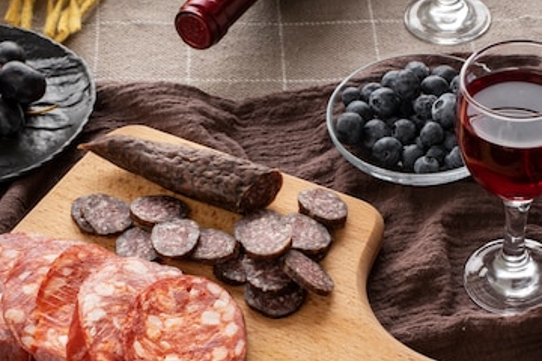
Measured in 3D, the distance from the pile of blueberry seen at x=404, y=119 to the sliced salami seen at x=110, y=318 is 23.4 cm.
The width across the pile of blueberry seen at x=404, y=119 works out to 6.9 cm.
